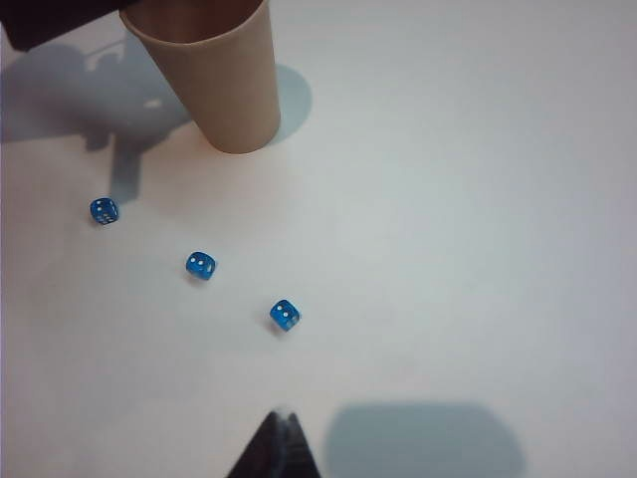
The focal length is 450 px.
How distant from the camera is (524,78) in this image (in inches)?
11.99

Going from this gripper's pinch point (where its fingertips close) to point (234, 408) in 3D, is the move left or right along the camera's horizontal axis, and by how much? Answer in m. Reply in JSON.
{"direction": "left", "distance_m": 0.036}

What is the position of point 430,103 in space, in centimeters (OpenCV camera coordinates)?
(7.1, -9.0, 30.3)

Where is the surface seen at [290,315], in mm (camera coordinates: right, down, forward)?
(-18, 40, 234)

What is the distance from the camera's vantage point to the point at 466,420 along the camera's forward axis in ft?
0.698

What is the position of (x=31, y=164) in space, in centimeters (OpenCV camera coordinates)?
(-20.0, -5.0, 31.1)

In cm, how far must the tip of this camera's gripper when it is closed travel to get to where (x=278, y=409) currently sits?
13.6

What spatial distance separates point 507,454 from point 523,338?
0.181 ft

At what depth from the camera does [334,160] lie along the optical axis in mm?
289

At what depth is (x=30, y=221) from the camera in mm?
289

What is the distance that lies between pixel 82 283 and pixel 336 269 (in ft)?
0.489

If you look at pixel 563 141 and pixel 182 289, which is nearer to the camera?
pixel 182 289

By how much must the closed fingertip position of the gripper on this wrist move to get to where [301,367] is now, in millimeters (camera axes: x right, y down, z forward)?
(-3, 29, 135)

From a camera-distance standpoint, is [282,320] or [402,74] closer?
[282,320]

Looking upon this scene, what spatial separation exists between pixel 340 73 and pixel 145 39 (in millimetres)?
146

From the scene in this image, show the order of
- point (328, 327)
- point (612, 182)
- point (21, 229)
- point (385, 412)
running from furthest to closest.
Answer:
point (21, 229) > point (612, 182) > point (328, 327) > point (385, 412)

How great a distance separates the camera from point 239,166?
294 millimetres

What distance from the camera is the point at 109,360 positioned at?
0.242 m

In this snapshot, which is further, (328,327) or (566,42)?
(566,42)

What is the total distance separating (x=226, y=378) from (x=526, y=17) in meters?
0.320

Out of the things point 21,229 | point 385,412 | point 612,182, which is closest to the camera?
point 385,412

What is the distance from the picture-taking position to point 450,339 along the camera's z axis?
23.1 cm

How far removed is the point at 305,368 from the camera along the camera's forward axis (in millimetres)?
231

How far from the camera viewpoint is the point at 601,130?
11.01 inches

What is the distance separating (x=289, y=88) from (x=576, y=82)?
19.2cm

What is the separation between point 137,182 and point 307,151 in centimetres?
11.2

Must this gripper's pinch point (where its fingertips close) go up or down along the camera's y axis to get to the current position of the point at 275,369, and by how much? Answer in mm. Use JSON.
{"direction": "down", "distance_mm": 31}
